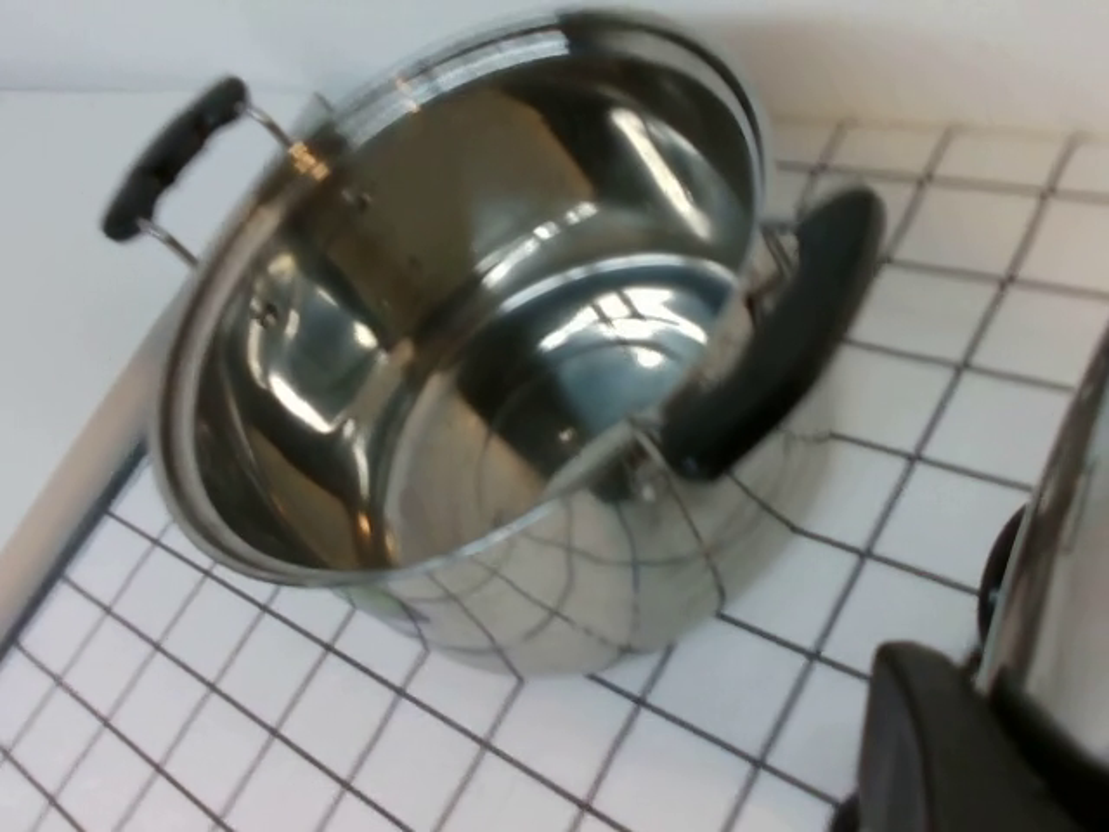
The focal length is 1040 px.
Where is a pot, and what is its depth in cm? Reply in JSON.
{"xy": [503, 338], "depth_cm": 48.9}
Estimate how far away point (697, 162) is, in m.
0.39
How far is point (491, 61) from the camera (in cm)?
40.9
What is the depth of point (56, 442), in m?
0.65
